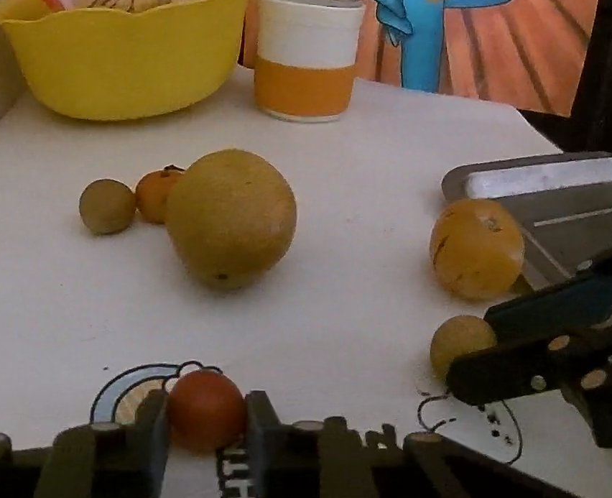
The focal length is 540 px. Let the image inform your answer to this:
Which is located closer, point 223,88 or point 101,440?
point 101,440

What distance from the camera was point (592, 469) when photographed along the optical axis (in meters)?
0.17

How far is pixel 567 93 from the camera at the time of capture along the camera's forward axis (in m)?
0.85

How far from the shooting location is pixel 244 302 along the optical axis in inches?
8.73

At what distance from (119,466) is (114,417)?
0.07 m

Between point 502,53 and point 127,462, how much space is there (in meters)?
0.86

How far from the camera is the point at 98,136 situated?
13.53 inches

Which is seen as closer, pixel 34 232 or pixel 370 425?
pixel 370 425

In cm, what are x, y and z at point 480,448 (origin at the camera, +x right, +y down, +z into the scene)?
(6.4, 6.9, 17.3)

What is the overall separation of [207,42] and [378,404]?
261 mm

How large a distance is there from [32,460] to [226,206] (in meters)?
0.13

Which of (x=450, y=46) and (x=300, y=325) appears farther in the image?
(x=450, y=46)

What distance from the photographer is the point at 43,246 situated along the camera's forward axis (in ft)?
0.77

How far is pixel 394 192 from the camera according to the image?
0.32 m

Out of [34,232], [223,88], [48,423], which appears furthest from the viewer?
[223,88]

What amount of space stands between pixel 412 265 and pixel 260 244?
3.55 inches

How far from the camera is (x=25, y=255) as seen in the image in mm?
226

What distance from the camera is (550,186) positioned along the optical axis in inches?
13.62

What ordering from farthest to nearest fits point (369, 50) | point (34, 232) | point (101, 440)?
point (369, 50) → point (34, 232) → point (101, 440)

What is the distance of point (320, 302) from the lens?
0.23 meters

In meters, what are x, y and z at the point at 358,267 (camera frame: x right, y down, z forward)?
(0.025, 0.009, 0.253)

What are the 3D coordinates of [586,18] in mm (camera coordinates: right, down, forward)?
(507, -397, 774)

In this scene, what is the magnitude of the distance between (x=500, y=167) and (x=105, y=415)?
0.28m
